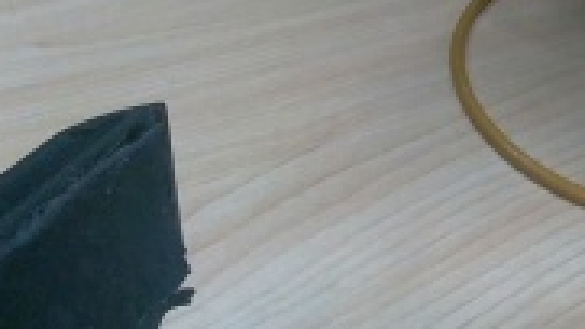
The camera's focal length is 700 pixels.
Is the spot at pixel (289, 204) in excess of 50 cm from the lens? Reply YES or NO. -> NO
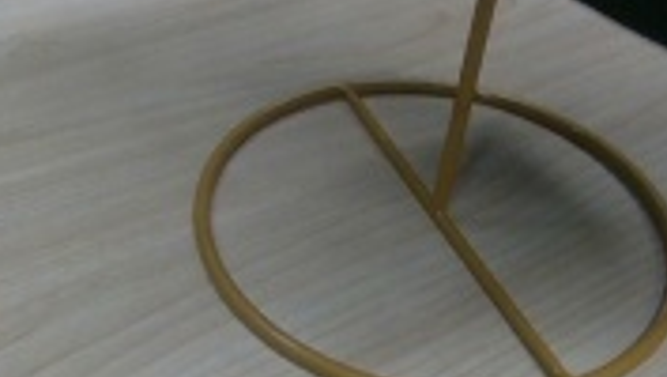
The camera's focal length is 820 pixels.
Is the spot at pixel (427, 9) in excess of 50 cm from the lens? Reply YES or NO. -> NO
